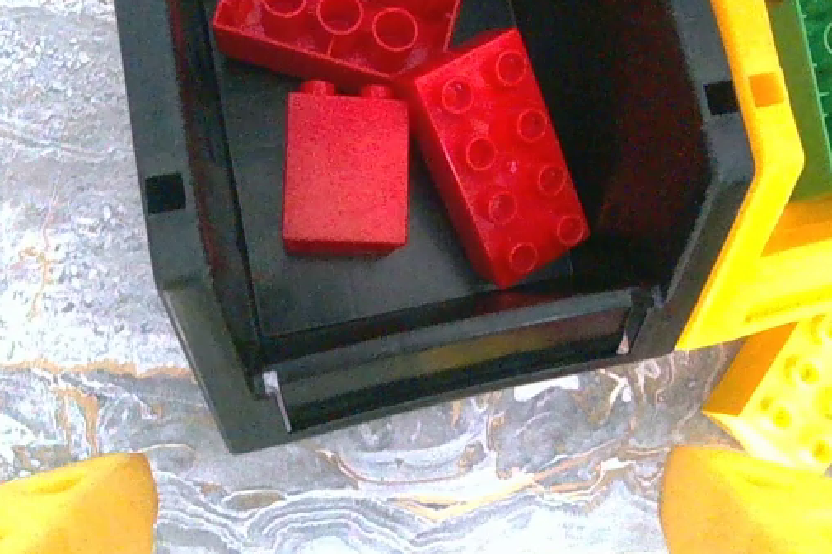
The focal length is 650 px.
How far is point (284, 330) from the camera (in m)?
0.189
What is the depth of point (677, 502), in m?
0.088
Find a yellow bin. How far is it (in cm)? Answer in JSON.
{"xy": [799, 259], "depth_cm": 16.7}
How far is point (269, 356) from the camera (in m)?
0.163
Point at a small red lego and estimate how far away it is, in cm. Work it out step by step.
Pixel: (483, 131)
Edge pixels: (456, 53), (536, 267)
Apparent size = √((536 - 456)² + (267 - 53)²) = 228 px
Physical size ≈ 6.1 cm
Depth = focal length × physical size / apparent size = 650 × 6.1 / 228 = 17.4 cm
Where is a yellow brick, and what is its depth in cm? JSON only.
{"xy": [791, 398], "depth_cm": 19.2}
